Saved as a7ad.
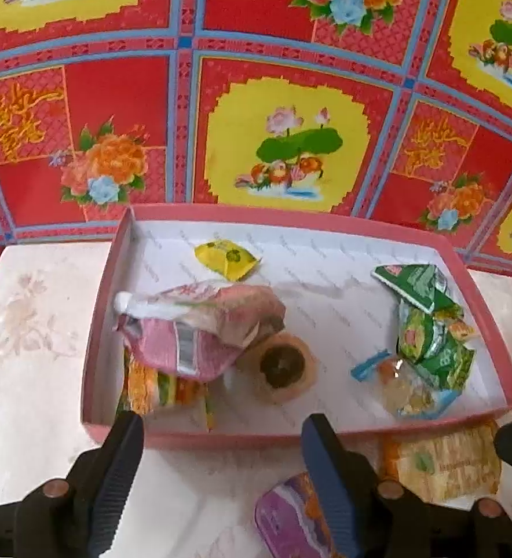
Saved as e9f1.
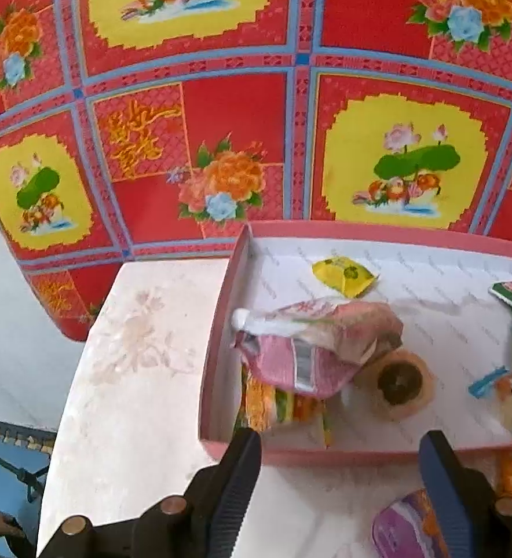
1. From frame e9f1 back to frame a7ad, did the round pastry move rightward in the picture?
no
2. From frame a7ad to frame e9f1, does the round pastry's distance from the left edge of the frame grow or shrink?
grow
